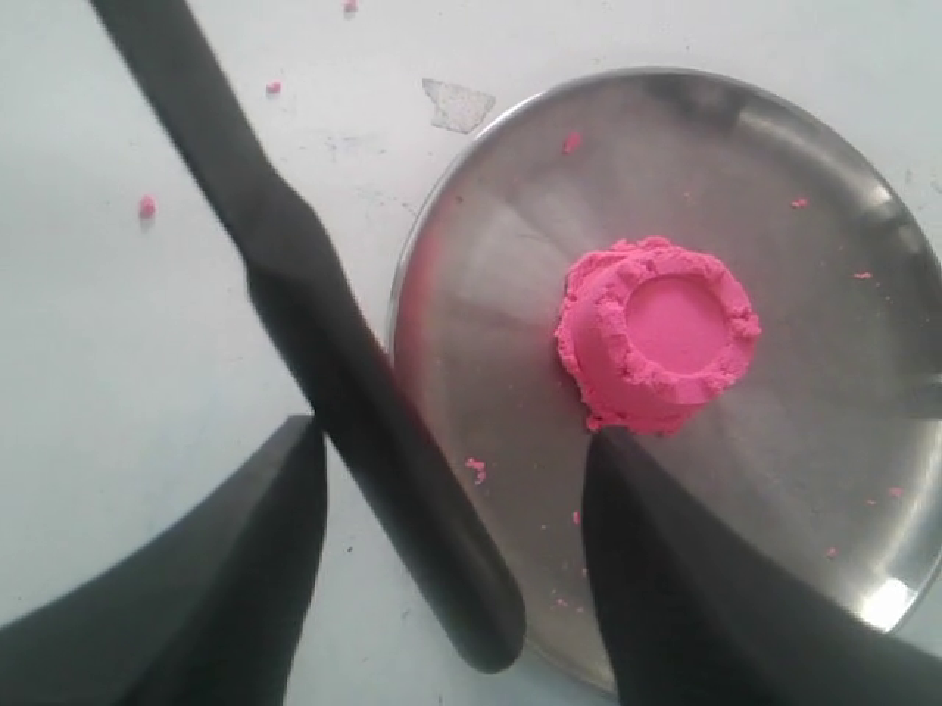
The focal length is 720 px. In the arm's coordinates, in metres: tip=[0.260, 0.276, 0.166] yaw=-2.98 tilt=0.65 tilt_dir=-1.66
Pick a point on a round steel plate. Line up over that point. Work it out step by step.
Round steel plate: at (824, 190)
Spot straight below the gripper: (380, 514)
Gap right in the image ≈ 0.184 m
Gap up in the image ≈ 0.138 m
Image right, in the arm's axes = (cos(yaw), sin(yaw)) = (cos(-2.98), sin(-2.98)) = (-0.987, -0.161)
Image up, in the arm's axes = (-sin(yaw), cos(yaw)) = (0.161, -0.987)
Move = gap right × image right + gap up × image up = 0.184 × (-0.987, -0.161) + 0.138 × (0.161, -0.987) = (-0.159, -0.166) m
New position = tip + move = (0.260, 0.276) + (-0.159, -0.166) = (0.101, 0.110) m
Length of the move = √((-0.159)² + (-0.166)²) = 0.230 m
Lined up already (within 0.02 m)? 0.230 ≥ 0.02, so no
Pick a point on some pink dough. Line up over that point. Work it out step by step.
Pink dough: at (658, 334)
Spot straight below the gripper: (380, 514)
Gap right in the image ≈ 0.090 m
Gap up in the image ≈ 0.062 m
Image right, in the arm's axes = (cos(yaw), sin(yaw)) = (cos(-2.98), sin(-2.98)) = (-0.987, -0.161)
Image up, in the arm's axes = (-sin(yaw), cos(yaw)) = (0.161, -0.987)
Move = gap right × image right + gap up × image up = 0.090 × (-0.987, -0.161) + 0.062 × (0.161, -0.987) = (-0.079, -0.076) m
New position = tip + move = (0.260, 0.276) + (-0.079, -0.076) = (0.181, 0.200) m
Length of the move = √((-0.079)² + (-0.076)²) = 0.110 m
Lined up already (within 0.02 m)? 0.110 ≥ 0.02, so no
